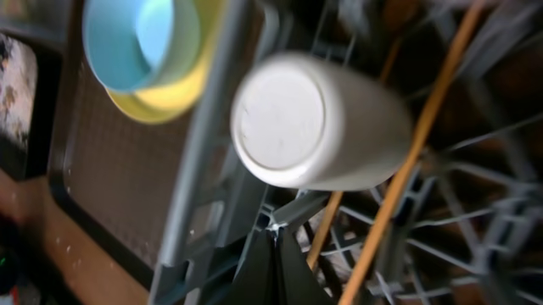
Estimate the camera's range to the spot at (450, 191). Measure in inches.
I'd say 6.3 in.
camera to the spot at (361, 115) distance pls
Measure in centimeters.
That's 11.3 cm.
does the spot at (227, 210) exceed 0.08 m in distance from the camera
yes
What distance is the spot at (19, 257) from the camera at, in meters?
Its depth is about 0.441 m.
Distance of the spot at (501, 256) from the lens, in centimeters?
15.3 cm, roughly.
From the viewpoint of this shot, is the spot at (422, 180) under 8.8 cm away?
no
